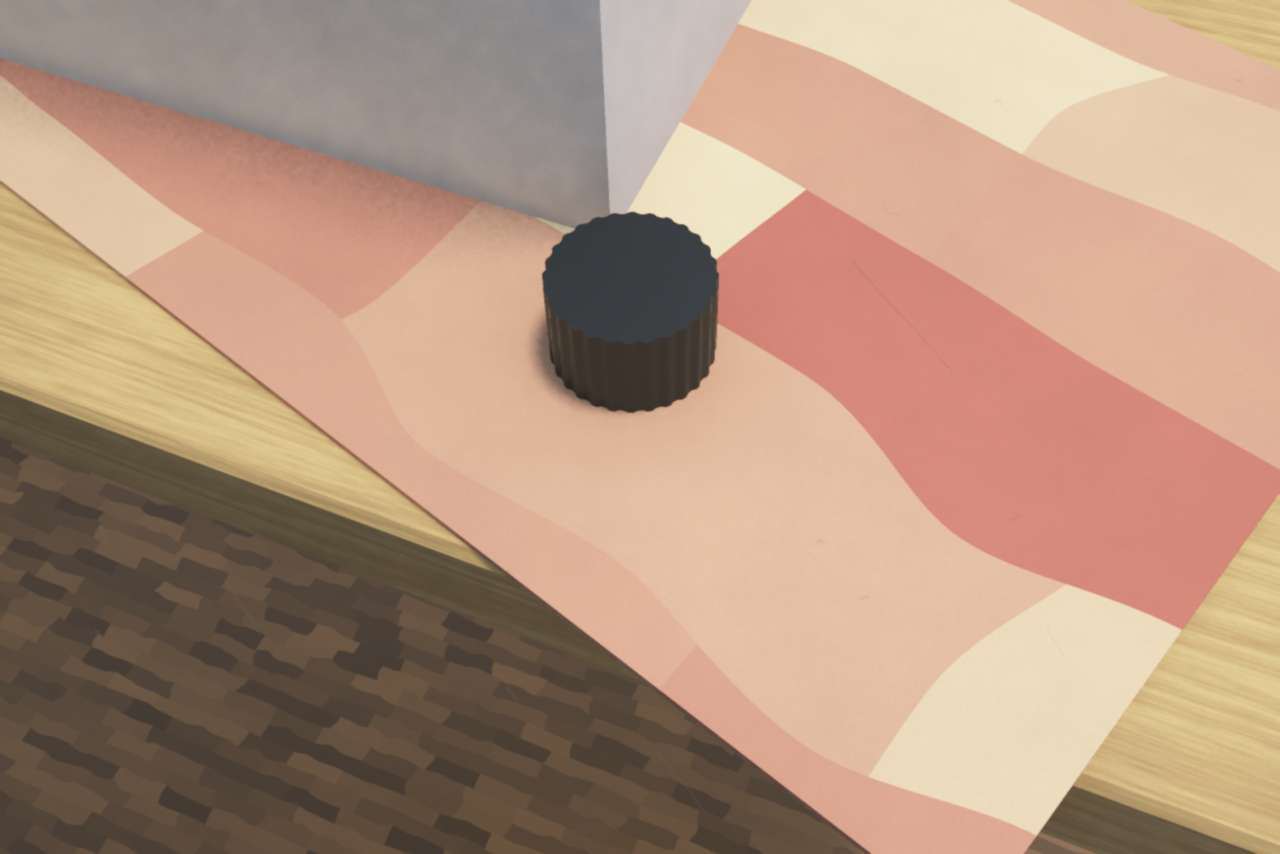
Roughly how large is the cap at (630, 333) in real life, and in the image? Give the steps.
Actual size ≈ 4.2 cm
Endpoints: (630, 212), (630, 412)
Size in the image = 412 - 212 = 200 px
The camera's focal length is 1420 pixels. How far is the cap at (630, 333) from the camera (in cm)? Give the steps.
Depth = focal length × actual size / size in the image = 1420 × 4.2 / 200 = 29.8 cm
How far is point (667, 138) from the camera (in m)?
0.344
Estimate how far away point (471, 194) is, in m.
0.334
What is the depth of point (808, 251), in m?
0.323
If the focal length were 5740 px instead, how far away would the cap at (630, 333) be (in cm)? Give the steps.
Depth = focal length × actual size / size in the image = 5740 × 4.2 / 200 = 120.5 cm
